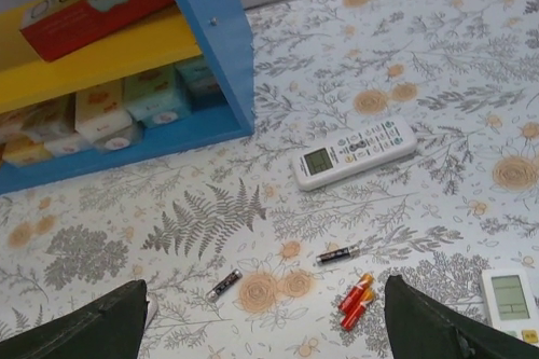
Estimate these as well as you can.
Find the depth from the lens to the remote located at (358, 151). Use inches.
About 17.7 in.
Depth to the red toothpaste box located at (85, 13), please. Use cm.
About 45.1 cm.
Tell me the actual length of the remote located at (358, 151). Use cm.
About 13.1 cm.
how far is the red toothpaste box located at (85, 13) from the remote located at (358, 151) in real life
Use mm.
About 328 mm.
